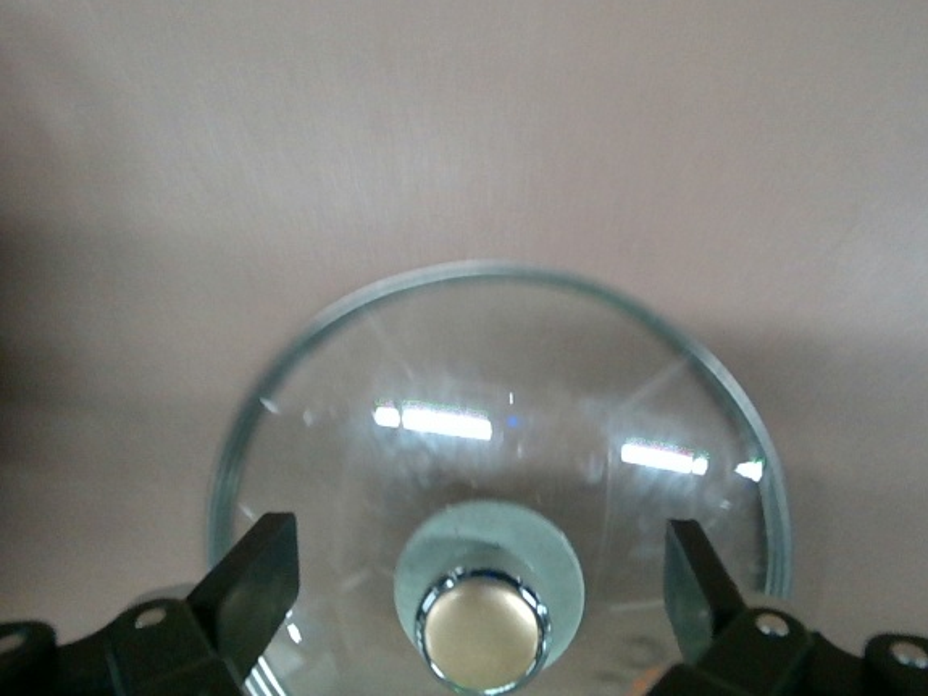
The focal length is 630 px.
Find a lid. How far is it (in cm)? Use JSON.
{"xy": [481, 436], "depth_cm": 26.1}
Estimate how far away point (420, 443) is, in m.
0.26
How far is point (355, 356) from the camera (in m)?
0.26
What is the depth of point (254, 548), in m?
0.13
